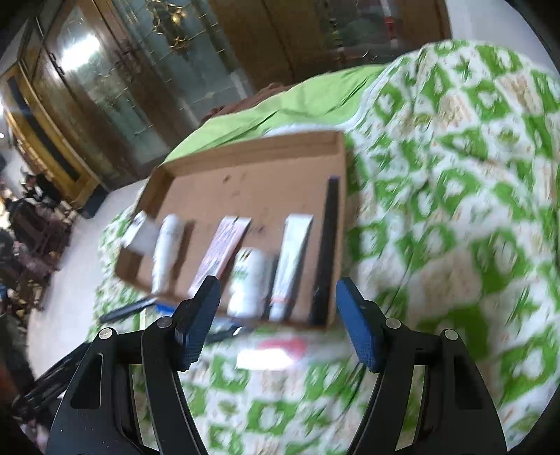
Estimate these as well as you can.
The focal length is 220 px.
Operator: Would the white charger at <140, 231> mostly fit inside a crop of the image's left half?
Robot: Yes.
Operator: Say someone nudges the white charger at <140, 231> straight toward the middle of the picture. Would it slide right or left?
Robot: Right.
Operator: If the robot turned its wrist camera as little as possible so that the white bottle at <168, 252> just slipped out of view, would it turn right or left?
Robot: Right.
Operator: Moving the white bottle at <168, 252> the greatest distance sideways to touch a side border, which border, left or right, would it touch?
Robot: Right.
